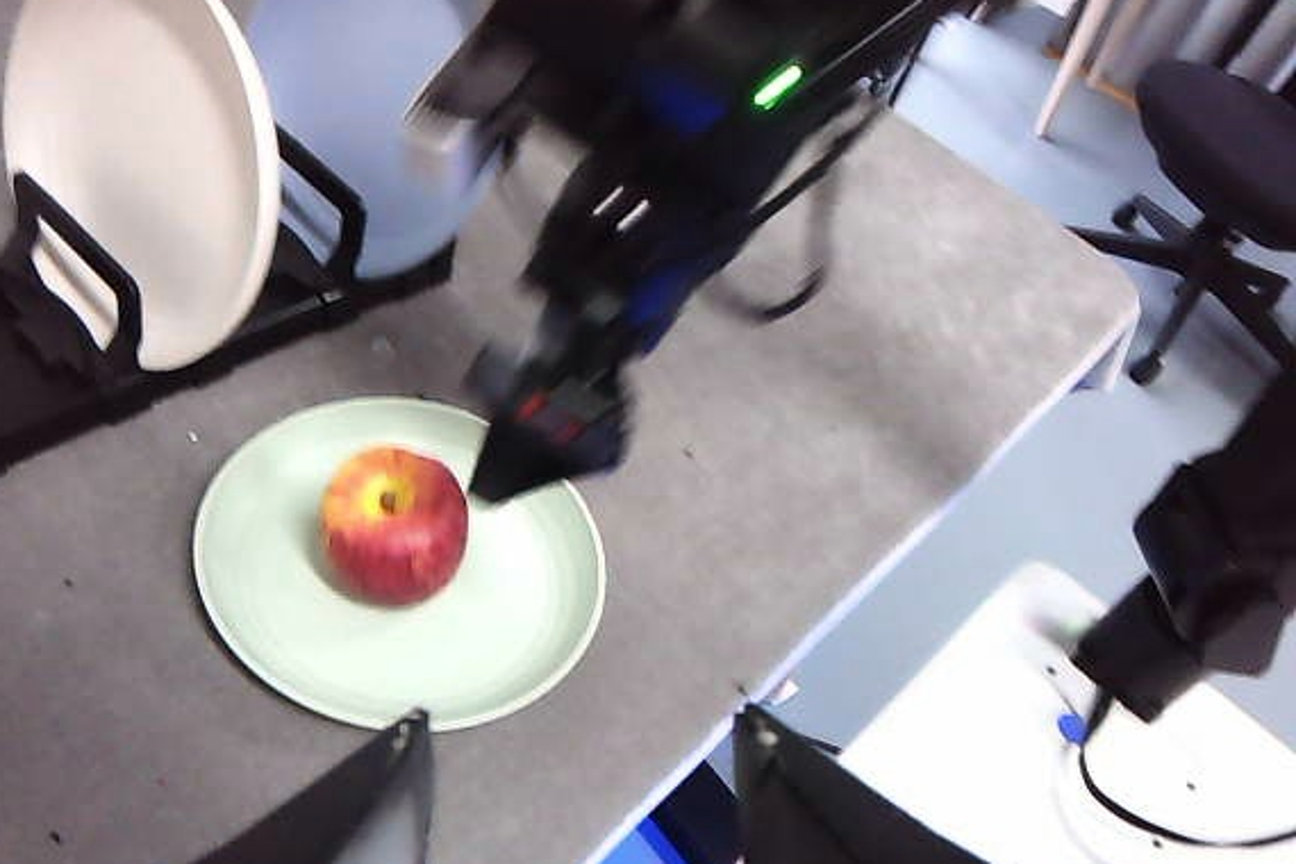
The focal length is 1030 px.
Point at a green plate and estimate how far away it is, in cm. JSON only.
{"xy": [469, 655], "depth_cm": 50.2}
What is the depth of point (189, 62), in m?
0.50
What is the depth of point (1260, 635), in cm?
50.5
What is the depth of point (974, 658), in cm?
58.5
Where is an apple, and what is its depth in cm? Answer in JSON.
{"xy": [394, 508], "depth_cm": 47.1}
